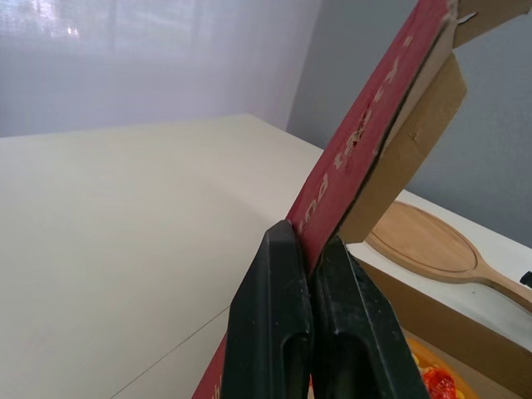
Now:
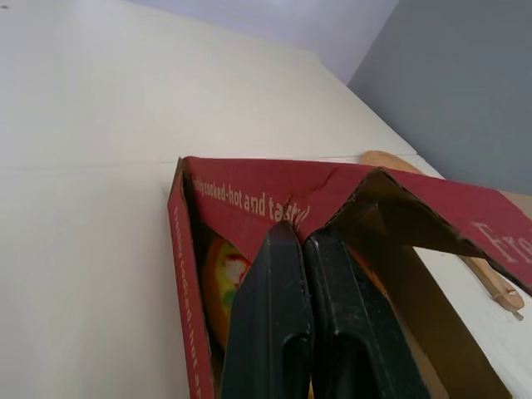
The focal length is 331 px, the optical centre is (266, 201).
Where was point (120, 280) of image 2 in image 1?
out of view
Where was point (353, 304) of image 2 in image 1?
on the gripper
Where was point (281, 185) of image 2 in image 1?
moved
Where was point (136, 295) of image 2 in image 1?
out of view
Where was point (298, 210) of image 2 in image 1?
moved
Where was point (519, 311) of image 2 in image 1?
out of view
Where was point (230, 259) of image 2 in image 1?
out of view
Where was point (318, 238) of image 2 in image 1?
on the gripper
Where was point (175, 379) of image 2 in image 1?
out of view
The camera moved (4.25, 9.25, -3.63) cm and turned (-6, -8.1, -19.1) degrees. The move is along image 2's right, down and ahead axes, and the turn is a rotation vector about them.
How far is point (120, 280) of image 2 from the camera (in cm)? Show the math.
Match in image 1: out of view, so can't triangulate
Estimated depth ≈ 21.3 cm
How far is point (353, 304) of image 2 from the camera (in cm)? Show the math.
Match in image 1: it moves with the camera, so can't triangulate
Estimated depth ≈ 6.1 cm
